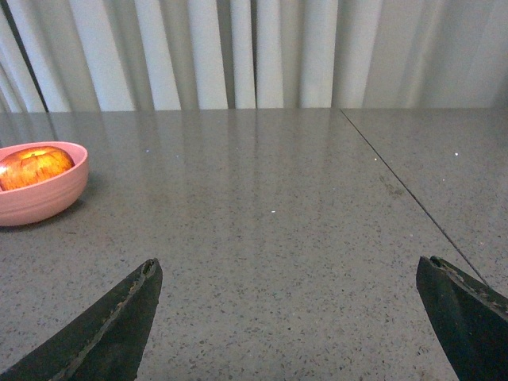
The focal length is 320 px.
**Sideways distance, fingertips to the apple? Give it in centimeters.**
24.5 centimeters left

**Tell me whether the jaws would still fall short of the apple once pushed 9.3 centimeters along their axis. Yes or no?**
yes

**Sideways, where's the bowl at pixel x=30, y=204 compared to the fingertips? Give it in centimeters.**
22.6 centimeters left

